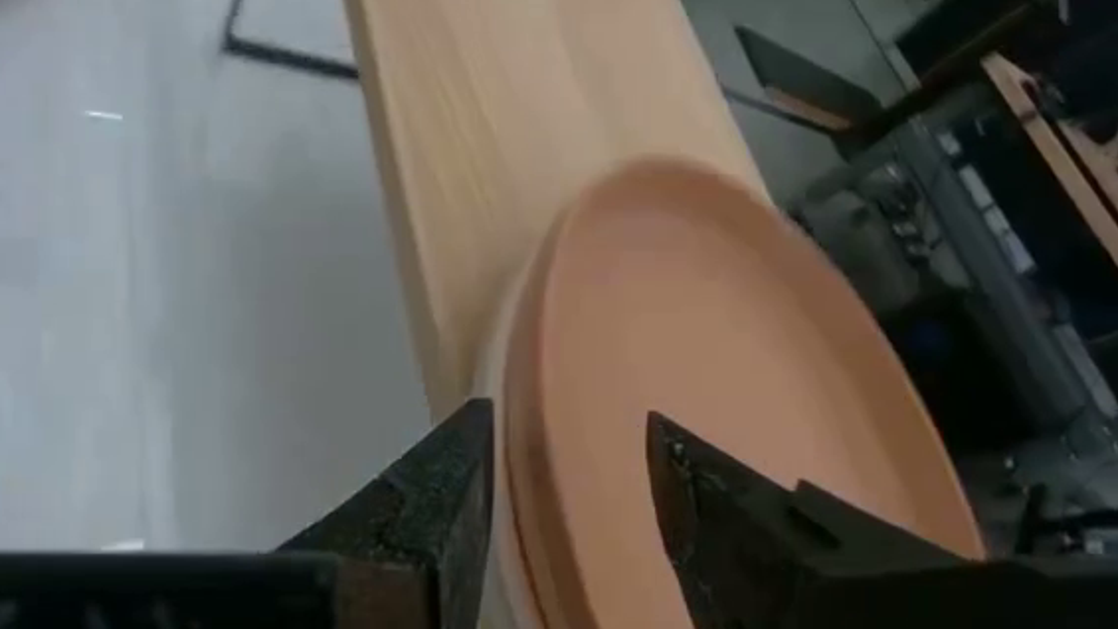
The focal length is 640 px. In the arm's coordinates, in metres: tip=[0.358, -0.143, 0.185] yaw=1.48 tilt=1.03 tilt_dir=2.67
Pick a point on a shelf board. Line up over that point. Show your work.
Shelf board: at (497, 111)
Spot straight below the gripper: (511, 448)
Error right in the picture ≈ 0.006 m, ignoring height (the point only appears left of the landing spot because of the viewpoint)
Error up in the picture ≈ 0.111 m
Picture right, in the arm's axes = (cos(yaw), sin(yaw)) = (cos(1.48), sin(1.48)) = (0.091, 0.996)
Picture up, in the arm's axes = (-sin(yaw), cos(yaw)) = (-0.996, 0.091)
Move = error right · picture right + error up · picture up = 0.006 · (0.091, 0.996) + 0.111 · (-0.996, 0.091) = (-0.110, 0.016) m
Goal = tip + move = (0.358, -0.143) + (-0.110, 0.016) = (0.248, -0.127) m
Distance to move = √((-0.110)² + 0.016²) = 0.111 m
Already lined up (within 0.02 m)? 0.111 ≥ 0.02, so no
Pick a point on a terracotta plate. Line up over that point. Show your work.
Terracotta plate: at (735, 388)
Spot straight below the gripper: (511, 448)
Error right in the picture ≈ 0.091 m
Error up in the picture ≈ 0.041 m
Picture right, in the arm's axes = (cos(yaw), sin(yaw)) = (cos(1.48), sin(1.48)) = (0.091, 0.996)
Picture up, in the arm's axes = (-sin(yaw), cos(yaw)) = (-0.996, 0.091)
Move = error right · picture right + error up · picture up = 0.091 · (0.091, 0.996) + 0.041 · (-0.996, 0.091) = (-0.033, 0.094) m
Goal = tip + move = (0.358, -0.143) + (-0.033, 0.094) = (0.325, -0.049) m
Distance to move = √((-0.033)² + 0.094²) = 0.100 m
Already lined up (within 0.02 m)? 0.100 ≥ 0.02, so no
